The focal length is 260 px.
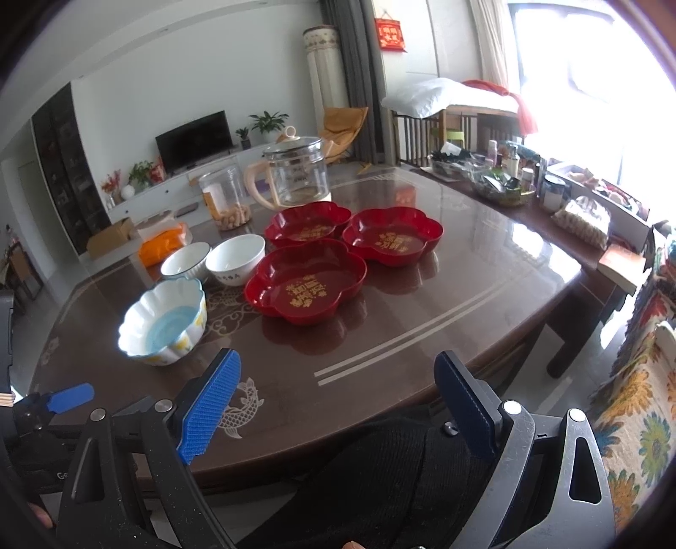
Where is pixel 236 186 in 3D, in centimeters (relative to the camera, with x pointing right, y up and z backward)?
(-25.2, 24.1, -60.9)

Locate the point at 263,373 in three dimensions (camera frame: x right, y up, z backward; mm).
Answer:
(-89, -118, -307)

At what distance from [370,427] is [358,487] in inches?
2.62

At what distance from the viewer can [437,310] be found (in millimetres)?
347

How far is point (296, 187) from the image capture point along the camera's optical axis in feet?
2.043

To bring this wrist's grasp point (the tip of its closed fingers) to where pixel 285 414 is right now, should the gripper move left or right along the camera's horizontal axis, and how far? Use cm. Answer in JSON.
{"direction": "left", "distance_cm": 5.6}

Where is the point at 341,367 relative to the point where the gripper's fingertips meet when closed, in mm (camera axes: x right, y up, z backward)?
(7, -69, -173)

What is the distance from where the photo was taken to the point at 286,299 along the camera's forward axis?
40.2 centimetres

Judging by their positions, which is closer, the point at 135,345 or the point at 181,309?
the point at 135,345

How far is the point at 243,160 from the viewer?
2.630m

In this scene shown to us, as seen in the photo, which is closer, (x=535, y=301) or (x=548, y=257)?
(x=535, y=301)

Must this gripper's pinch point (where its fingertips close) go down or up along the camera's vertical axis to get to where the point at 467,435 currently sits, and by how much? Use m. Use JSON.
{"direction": "down", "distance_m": 0.020}

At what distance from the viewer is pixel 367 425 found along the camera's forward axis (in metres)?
0.219

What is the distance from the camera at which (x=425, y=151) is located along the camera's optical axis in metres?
2.140

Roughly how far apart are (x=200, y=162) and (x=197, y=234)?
2516 mm

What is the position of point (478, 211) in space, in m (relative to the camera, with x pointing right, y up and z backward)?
(0.353, 0.167, -0.558)

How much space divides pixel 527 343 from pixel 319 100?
3.005m

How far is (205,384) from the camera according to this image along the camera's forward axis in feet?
0.274

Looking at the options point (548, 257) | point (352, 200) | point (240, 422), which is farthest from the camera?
point (352, 200)

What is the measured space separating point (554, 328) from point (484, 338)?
62.7cm

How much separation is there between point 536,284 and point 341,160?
2.818 meters

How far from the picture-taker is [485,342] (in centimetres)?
29.0

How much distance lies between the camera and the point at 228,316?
39.7 cm

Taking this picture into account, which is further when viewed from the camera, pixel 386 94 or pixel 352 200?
pixel 386 94

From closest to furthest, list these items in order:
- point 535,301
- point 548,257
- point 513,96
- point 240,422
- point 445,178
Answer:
point 240,422 < point 535,301 < point 548,257 < point 445,178 < point 513,96

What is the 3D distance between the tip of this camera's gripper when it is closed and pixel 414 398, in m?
0.180

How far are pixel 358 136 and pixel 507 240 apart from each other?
101.98 inches
